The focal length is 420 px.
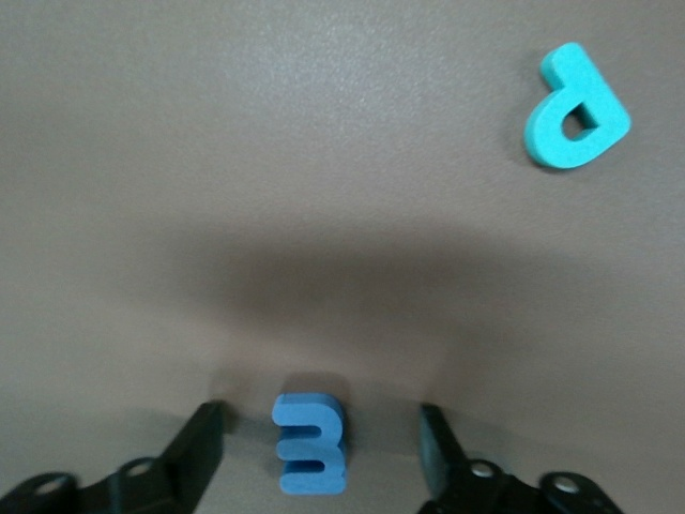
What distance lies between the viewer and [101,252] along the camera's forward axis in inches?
5.50

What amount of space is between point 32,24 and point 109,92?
0.029 metres

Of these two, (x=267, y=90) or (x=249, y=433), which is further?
(x=249, y=433)

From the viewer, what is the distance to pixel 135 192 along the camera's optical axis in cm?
13.5

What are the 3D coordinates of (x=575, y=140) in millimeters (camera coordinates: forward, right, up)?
(120, 67, 35)

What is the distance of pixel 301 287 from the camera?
13.9cm

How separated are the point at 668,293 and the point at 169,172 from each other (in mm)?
166

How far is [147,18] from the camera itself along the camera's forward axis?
124mm

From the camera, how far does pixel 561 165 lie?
0.397 feet

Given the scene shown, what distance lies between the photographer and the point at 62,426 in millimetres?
155

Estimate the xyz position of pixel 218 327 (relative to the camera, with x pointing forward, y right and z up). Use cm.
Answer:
(14.3, -4.4, -2.3)

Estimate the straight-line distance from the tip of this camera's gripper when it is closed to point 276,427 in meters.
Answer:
0.020

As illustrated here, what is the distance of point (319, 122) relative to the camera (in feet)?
0.418

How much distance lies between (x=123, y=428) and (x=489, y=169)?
159 mm

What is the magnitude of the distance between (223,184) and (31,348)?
3.71 inches

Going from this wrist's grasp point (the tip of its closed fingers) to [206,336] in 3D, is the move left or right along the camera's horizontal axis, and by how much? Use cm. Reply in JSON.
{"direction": "left", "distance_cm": 3.8}

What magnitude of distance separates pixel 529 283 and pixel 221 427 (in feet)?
0.398

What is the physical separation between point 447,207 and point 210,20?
0.299 ft

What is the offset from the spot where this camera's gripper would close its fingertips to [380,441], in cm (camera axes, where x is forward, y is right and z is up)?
(-1.4, 2.3, -0.3)

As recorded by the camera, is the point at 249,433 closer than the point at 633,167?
No

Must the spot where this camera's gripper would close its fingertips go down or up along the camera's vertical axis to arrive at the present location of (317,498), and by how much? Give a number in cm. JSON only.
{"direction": "down", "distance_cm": 2.8}

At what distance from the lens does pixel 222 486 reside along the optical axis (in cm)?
15.7

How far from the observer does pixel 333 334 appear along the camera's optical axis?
5.58 inches

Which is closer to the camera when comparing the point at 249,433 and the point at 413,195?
the point at 413,195

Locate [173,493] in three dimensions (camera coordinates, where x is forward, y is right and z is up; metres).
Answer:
(0.104, -0.043, -0.058)
